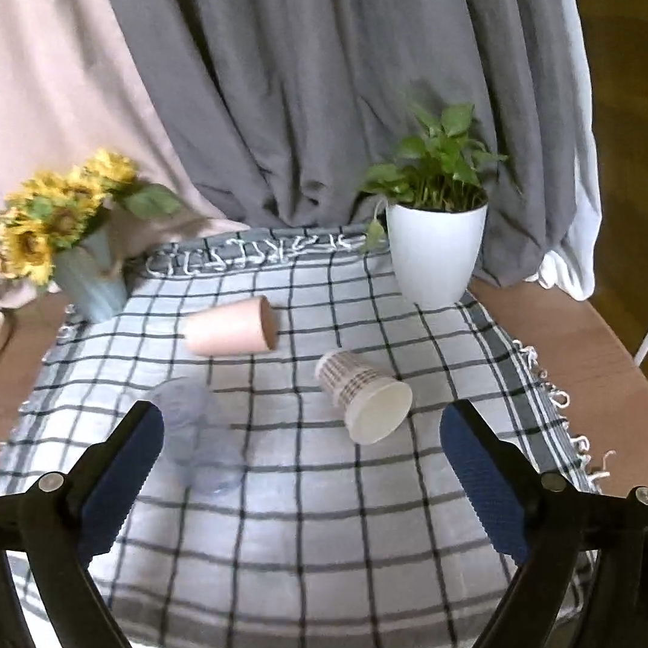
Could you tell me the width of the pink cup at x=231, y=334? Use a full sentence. The breadth of the pink cup at x=231, y=334 is about 65 mm.
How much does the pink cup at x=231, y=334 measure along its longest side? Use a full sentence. In the real world, the longest dimension of the pink cup at x=231, y=334 is about 125 mm.
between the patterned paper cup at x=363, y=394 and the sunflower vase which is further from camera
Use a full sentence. Between the patterned paper cup at x=363, y=394 and the sunflower vase, the one lying at greater depth is the sunflower vase.
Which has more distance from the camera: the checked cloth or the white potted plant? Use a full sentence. Between the checked cloth and the white potted plant, the one that lies farther from the camera is the white potted plant.
